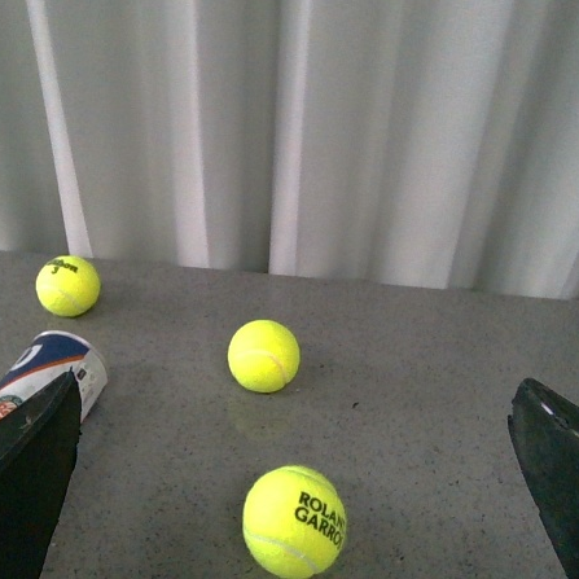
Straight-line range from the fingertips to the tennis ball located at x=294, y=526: 24 cm.
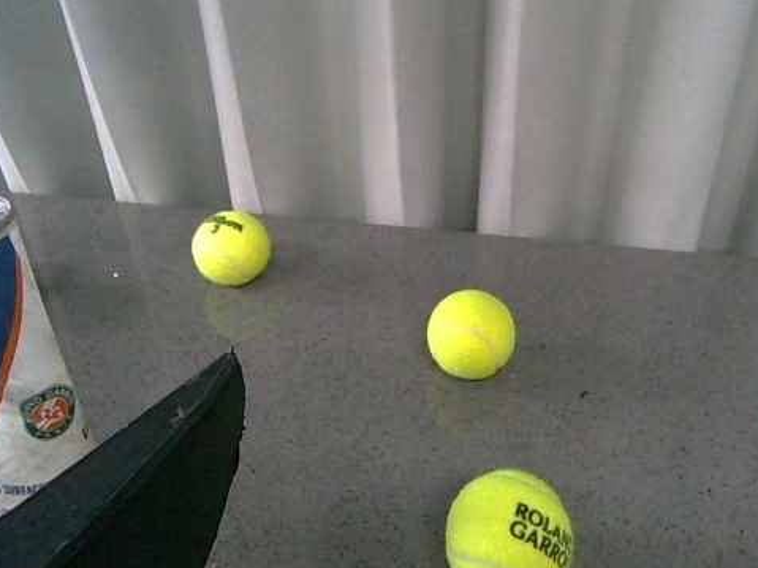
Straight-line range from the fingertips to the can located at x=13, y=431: 26 cm.
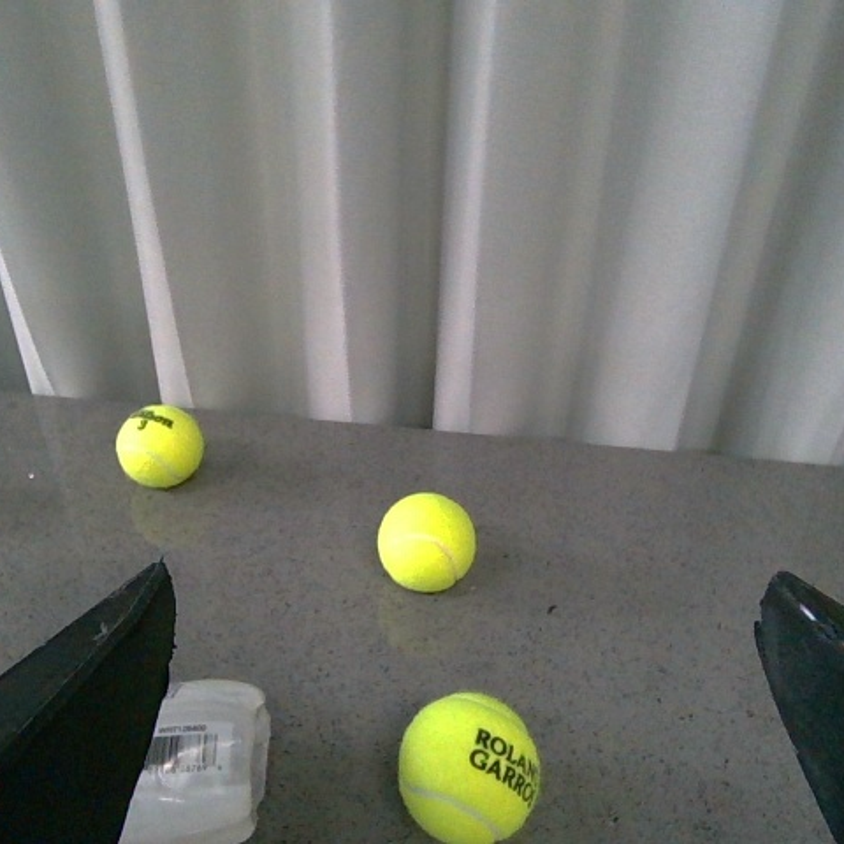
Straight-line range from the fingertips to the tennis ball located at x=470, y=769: 24 cm.
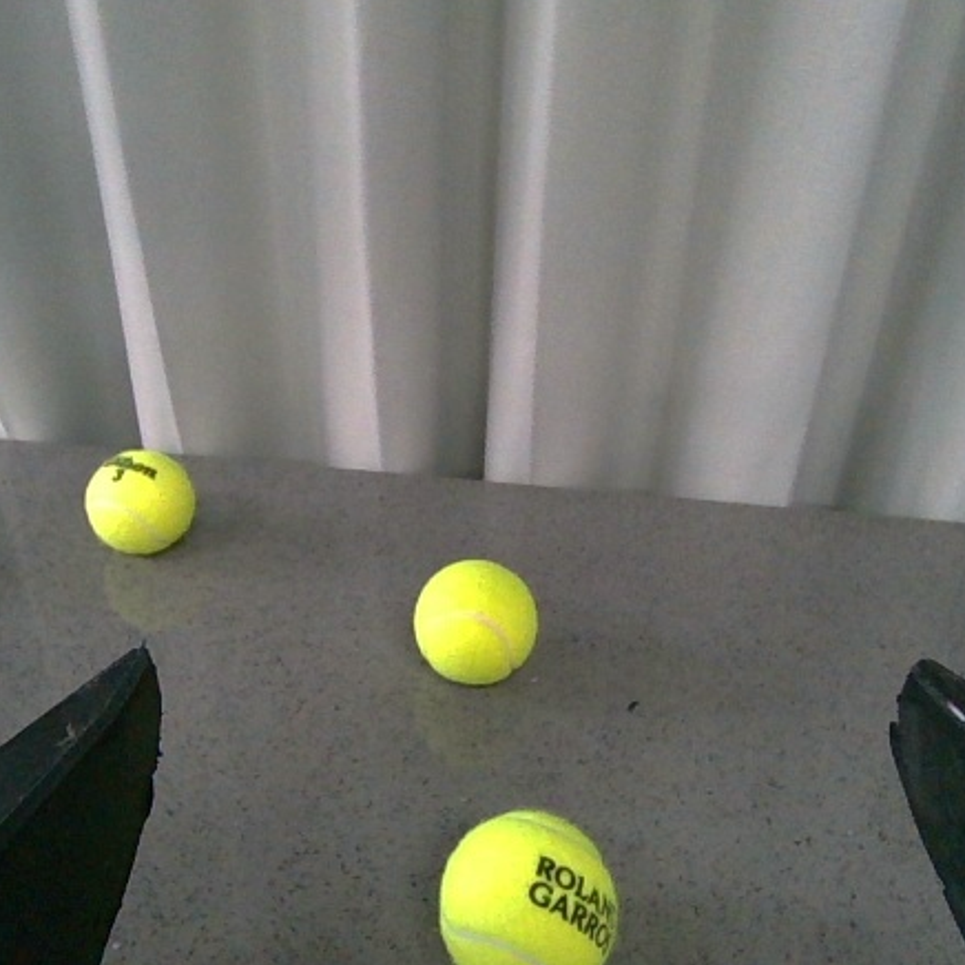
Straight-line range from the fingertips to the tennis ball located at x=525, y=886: 24 cm.
